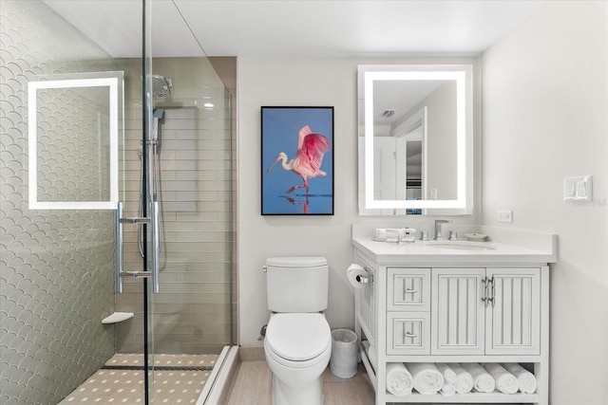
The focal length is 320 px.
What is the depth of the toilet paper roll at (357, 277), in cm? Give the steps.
Edges: (357, 264), (357, 288)
Real size: about 14.2 cm
Size in pixels = 288 - 264 = 24 px
Distance = focal length * real size / size in pixels = 320 * 14.2 / 24 = 189.3 cm
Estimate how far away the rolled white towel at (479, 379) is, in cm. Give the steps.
Edges: (472, 362), (488, 393)
Real size: about 17.5 cm
Size in pixels = sqrt((488 - 472)^2 + (393 - 362)^2) = 35 px
Distance = focal length * real size / size in pixels = 320 * 17.5 / 35 = 160.0 cm
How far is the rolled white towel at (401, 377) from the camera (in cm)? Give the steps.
Edges: (399, 363), (399, 396)
Real size: about 16.9 cm
Size in pixels = 396 - 363 = 33 px
Distance = focal length * real size / size in pixels = 320 * 16.9 / 33 = 163.9 cm
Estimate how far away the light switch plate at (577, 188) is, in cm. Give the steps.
Edges: (563, 187), (592, 187)
Real size: about 13.3 cm
Size in pixels = 592 - 563 = 29 px
Distance = focal length * real size / size in pixels = 320 * 13.3 / 29 = 146.8 cm
